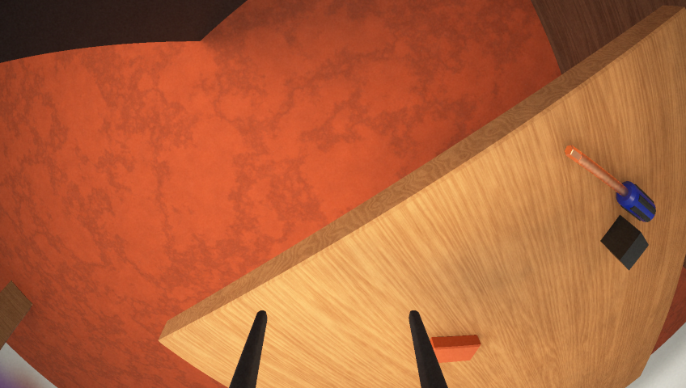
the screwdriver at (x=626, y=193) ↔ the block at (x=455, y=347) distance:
0.187 metres.
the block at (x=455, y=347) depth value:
0.226 metres.
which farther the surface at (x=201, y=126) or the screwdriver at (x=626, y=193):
The surface at (x=201, y=126).
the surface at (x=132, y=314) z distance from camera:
1.274 metres.
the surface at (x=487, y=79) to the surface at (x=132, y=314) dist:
1.881 metres.
